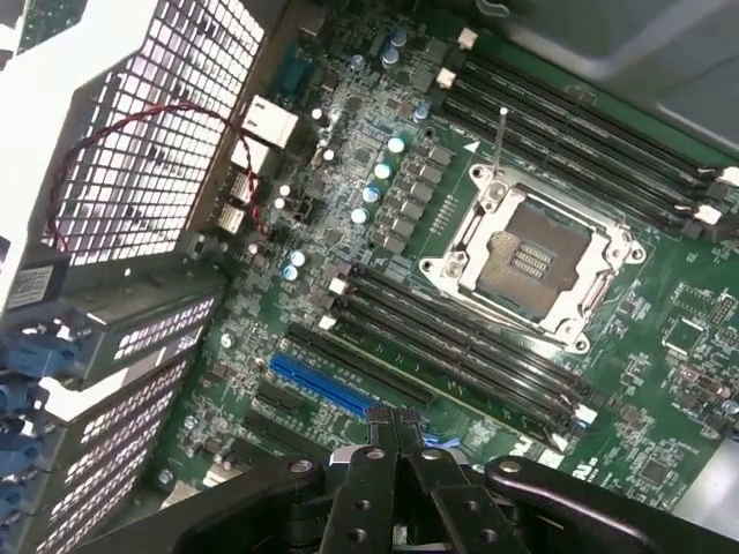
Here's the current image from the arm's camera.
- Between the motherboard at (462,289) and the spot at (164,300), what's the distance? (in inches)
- roughly 5.9 inches
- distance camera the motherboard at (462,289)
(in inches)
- Around 9.8 inches.
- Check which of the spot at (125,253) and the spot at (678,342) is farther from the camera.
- The spot at (678,342), I'd say.
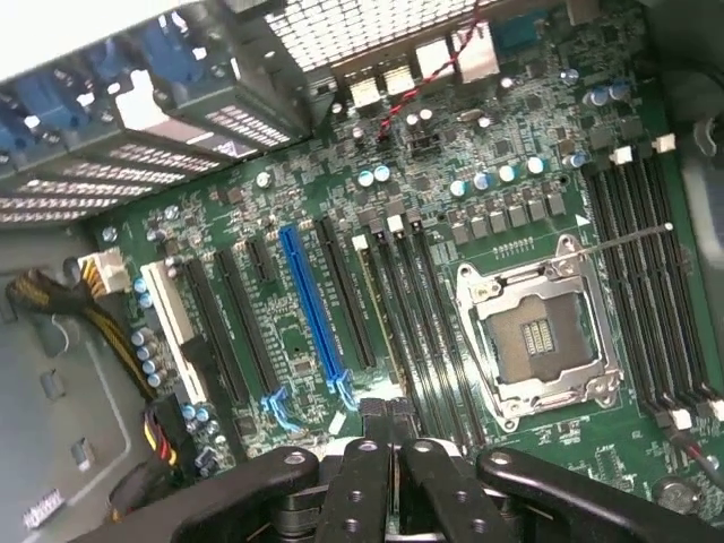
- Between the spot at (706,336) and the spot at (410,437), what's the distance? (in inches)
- roughly 8.5 inches
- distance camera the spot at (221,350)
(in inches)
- Around 10.3 inches.
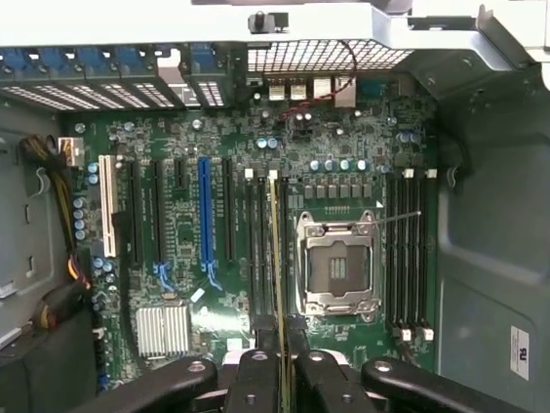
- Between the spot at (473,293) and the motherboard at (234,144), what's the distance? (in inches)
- roughly 9.1 inches
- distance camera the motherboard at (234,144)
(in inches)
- Around 13.4 inches.
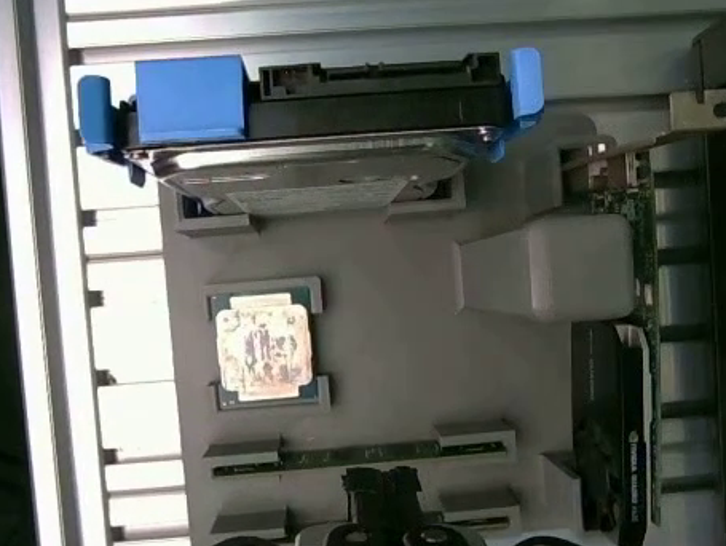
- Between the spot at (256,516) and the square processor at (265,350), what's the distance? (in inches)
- roughly 3.2 inches
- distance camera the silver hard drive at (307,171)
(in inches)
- Around 6.9 inches.
